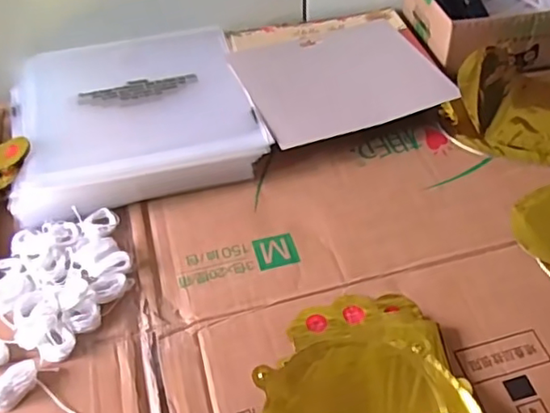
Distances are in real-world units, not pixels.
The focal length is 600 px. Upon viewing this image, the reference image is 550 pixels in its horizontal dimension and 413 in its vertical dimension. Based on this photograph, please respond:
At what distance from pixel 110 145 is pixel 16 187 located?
87 mm

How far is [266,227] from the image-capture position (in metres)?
0.508

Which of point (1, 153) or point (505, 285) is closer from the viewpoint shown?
point (505, 285)

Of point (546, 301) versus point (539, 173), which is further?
point (539, 173)

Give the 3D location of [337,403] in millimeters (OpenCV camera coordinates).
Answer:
(42, 131, 393)

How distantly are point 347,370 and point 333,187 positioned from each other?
186mm

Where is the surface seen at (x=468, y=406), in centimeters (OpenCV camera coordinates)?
(12.5, 12.8, 37.7)

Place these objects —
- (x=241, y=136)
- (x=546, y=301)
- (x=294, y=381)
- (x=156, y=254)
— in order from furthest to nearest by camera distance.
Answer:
1. (x=241, y=136)
2. (x=156, y=254)
3. (x=546, y=301)
4. (x=294, y=381)

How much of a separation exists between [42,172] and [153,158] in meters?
0.094

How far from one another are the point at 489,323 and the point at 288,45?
0.375 metres

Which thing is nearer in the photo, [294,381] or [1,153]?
[294,381]

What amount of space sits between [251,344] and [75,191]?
20.0cm

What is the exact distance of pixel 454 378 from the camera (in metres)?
0.395

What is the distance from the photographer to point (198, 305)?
1.500 feet

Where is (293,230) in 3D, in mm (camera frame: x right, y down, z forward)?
(16, 21, 505)

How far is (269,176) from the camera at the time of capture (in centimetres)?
55.6

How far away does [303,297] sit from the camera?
458 mm

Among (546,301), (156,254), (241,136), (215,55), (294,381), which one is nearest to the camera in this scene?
(294,381)

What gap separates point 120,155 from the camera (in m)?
0.537

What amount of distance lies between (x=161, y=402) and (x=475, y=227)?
0.292 m

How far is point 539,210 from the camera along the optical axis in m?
0.505

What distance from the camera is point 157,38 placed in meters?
0.689

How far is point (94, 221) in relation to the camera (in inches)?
20.27
